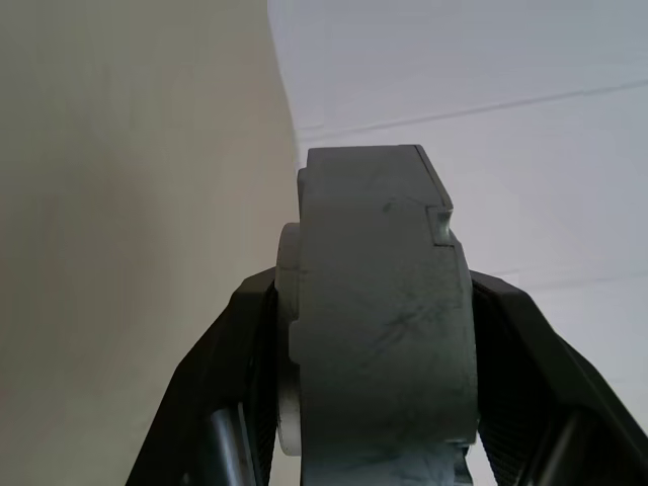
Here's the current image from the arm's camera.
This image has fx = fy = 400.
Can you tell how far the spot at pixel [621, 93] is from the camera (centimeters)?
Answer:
The spot at pixel [621, 93] sits about 46.2 centimeters away.
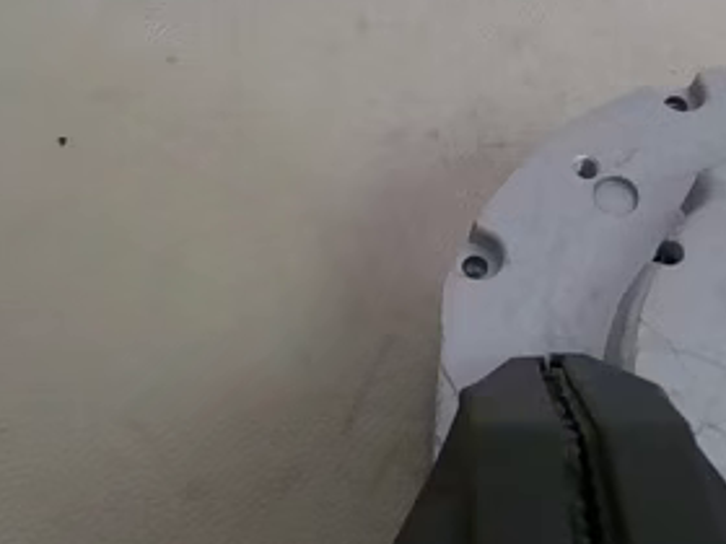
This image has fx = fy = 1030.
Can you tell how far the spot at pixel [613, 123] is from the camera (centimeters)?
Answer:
The spot at pixel [613, 123] sits about 12.3 centimeters away.
